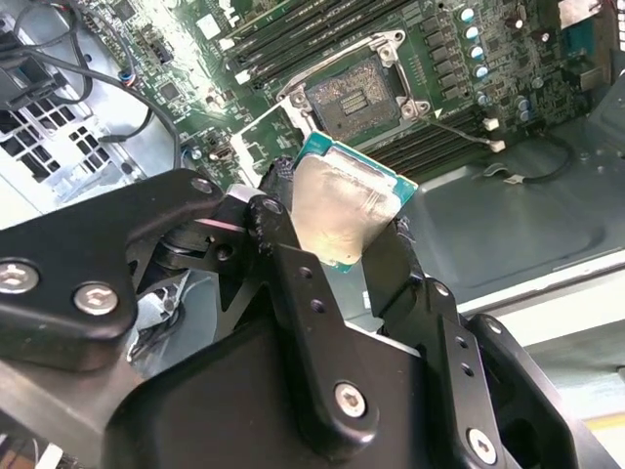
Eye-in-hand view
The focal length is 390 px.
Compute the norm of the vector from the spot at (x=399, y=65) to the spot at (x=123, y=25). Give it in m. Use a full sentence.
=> As the crow flies, the spot at (x=399, y=65) to the spot at (x=123, y=25) is 0.197 m.
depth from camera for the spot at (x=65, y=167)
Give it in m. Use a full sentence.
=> The camera sees the spot at (x=65, y=167) at a depth of 0.285 m.
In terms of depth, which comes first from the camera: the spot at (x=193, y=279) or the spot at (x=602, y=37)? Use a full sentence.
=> Comparing the spot at (x=193, y=279) and the spot at (x=602, y=37), the smaller distance from the camera belongs to the spot at (x=602, y=37).
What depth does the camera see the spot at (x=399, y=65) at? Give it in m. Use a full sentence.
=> By my estimate, the spot at (x=399, y=65) is 0.275 m from the camera.
